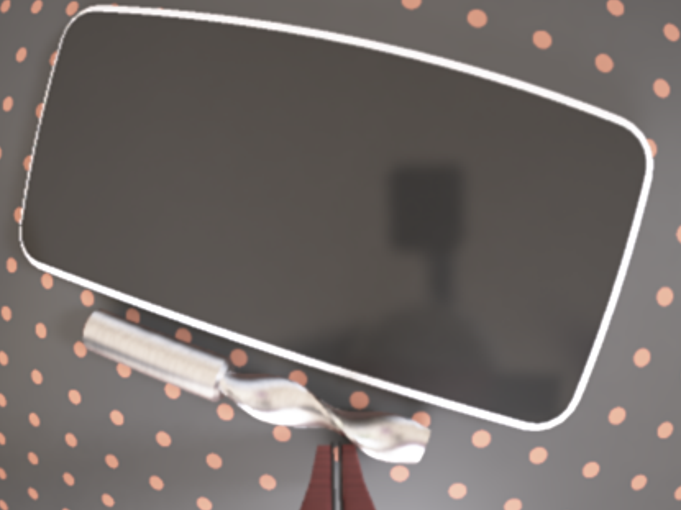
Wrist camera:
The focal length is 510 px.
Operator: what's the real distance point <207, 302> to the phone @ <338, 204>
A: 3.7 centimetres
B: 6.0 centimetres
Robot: A
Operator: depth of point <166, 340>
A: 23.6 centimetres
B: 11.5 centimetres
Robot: B
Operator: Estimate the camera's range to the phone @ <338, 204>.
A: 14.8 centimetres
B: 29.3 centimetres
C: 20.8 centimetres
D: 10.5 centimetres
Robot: D
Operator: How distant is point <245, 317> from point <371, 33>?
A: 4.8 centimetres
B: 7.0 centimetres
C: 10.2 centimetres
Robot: B
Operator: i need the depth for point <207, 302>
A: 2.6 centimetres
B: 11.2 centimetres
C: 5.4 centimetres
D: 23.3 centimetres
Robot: B
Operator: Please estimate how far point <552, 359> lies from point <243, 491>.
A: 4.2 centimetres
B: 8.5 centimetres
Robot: B
